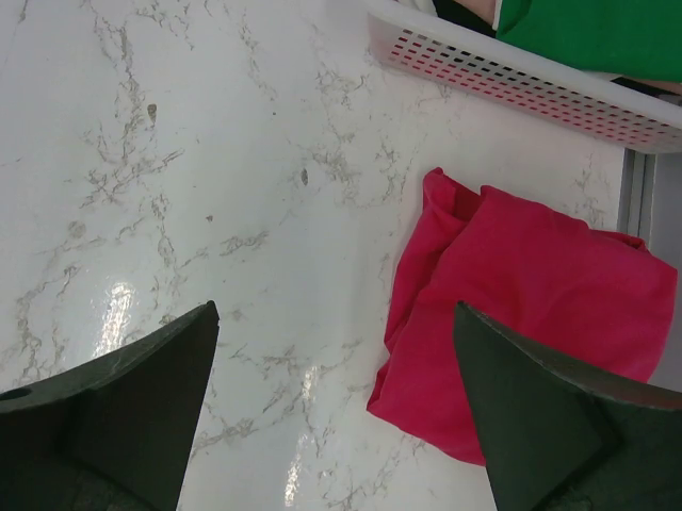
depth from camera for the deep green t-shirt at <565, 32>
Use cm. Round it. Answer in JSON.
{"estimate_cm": 25}
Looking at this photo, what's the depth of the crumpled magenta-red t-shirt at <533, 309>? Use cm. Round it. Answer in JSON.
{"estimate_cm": 31}
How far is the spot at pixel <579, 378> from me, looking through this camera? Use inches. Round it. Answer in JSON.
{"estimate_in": 3}
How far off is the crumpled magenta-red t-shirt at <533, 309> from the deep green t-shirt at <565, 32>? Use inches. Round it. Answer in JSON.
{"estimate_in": 7}
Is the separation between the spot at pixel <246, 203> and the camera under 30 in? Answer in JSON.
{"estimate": true}
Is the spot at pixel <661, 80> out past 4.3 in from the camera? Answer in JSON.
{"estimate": true}
